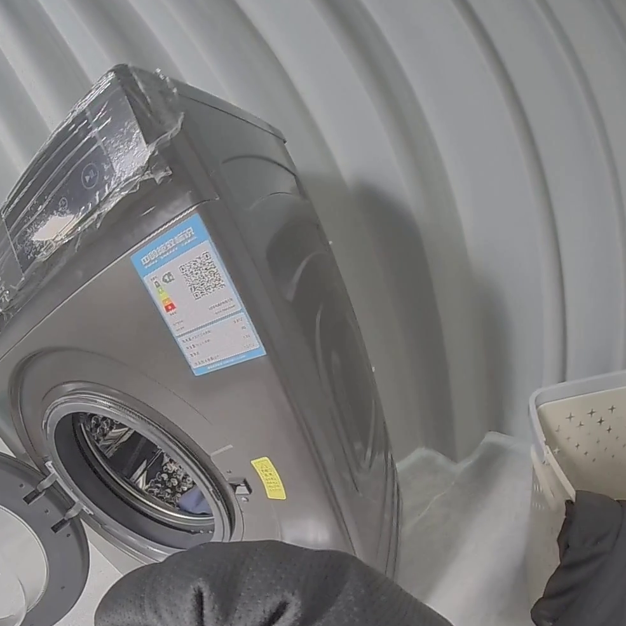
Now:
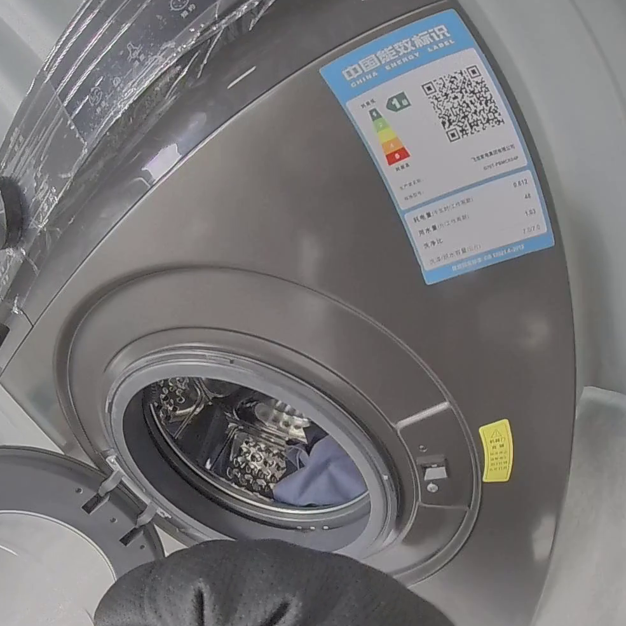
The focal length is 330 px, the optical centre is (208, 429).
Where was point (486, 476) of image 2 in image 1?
[269, 494]
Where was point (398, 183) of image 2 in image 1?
[172, 322]
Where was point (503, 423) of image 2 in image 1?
[265, 459]
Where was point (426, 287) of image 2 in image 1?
[196, 377]
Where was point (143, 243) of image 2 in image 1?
[58, 333]
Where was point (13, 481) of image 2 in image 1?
out of view
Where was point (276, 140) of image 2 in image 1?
[116, 293]
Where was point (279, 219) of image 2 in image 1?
[122, 334]
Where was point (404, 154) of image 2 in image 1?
[173, 306]
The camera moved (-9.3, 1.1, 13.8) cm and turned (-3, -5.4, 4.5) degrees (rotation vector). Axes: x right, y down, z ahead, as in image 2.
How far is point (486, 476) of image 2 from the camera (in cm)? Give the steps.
Match in image 1: (269, 494)
Lens distortion: too large to triangulate
Depth ≈ 18.6 cm
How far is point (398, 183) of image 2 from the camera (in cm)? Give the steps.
Match in image 1: (172, 322)
Lens distortion: too large to triangulate
Depth ≈ 11.0 cm
